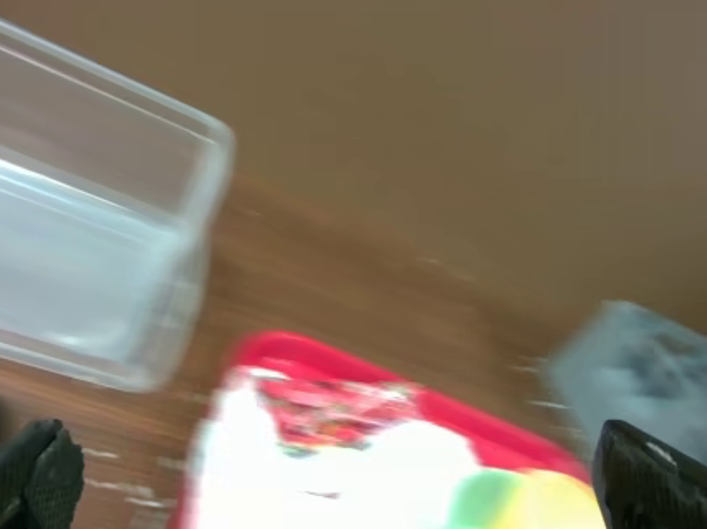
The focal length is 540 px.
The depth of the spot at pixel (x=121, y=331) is 13 in.
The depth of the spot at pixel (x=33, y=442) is 3 in.
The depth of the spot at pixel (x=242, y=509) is 10 in.
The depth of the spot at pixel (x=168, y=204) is 17 in.
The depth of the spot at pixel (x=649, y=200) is 26 in.
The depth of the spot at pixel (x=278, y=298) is 17 in.
